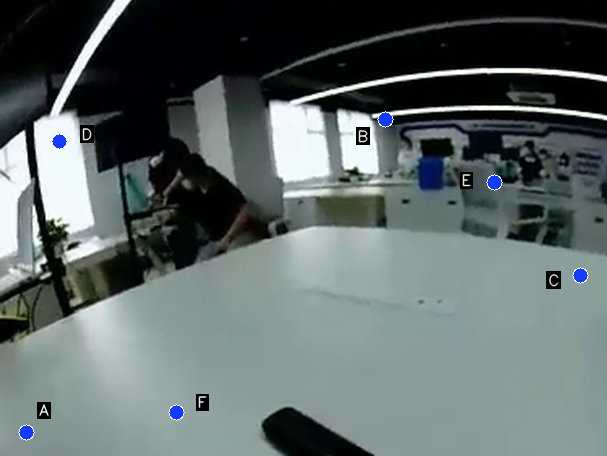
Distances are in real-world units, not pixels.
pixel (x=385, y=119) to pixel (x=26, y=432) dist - 6.23 m
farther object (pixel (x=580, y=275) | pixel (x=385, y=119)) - pixel (x=385, y=119)
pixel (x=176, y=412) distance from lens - 0.29 m
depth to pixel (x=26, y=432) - 0.25 m
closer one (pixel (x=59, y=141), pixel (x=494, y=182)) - pixel (x=494, y=182)
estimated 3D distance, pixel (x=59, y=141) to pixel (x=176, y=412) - 3.75 m
